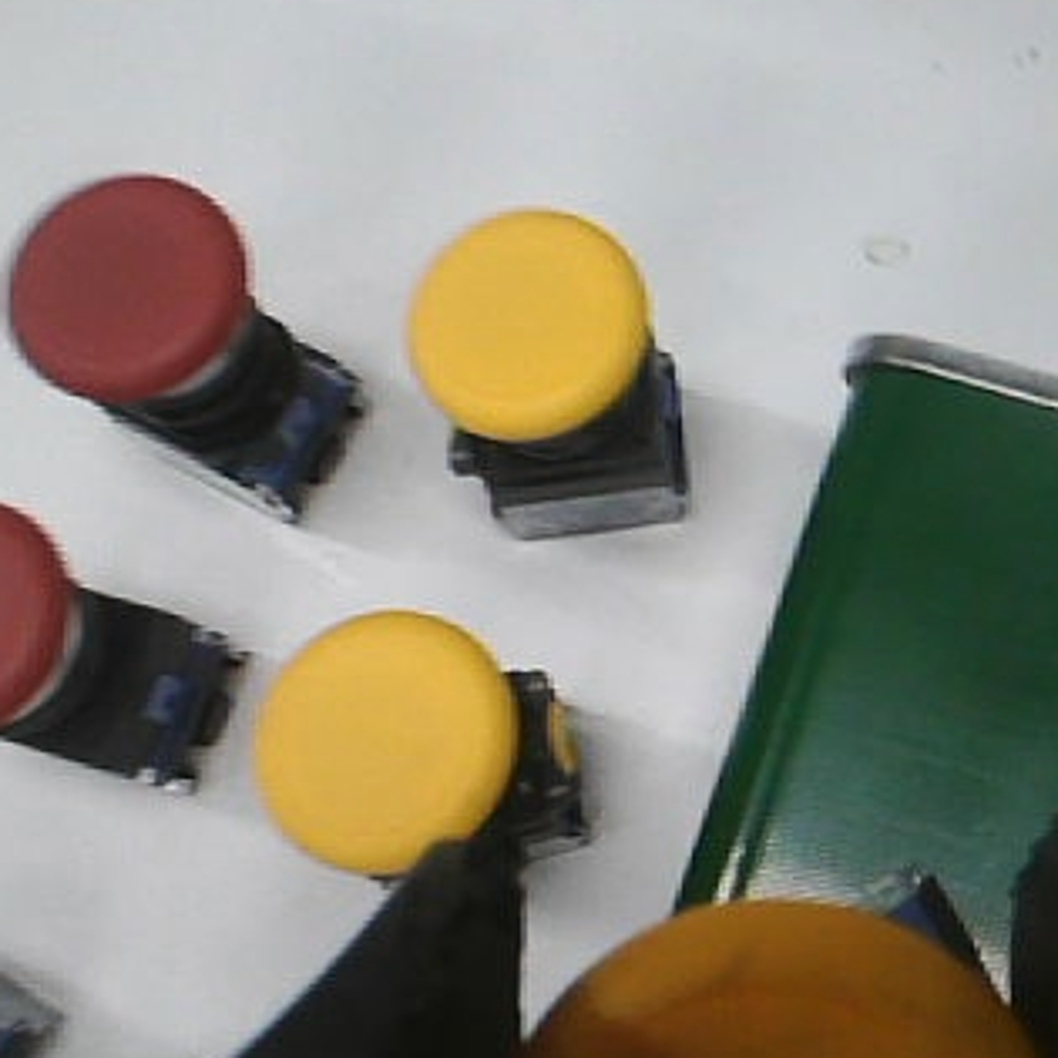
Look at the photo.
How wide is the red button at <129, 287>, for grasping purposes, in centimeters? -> approximately 3.7 centimeters
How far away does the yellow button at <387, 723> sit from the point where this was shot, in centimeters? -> approximately 23.8 centimeters
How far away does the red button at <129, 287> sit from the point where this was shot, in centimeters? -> approximately 25.9 centimeters
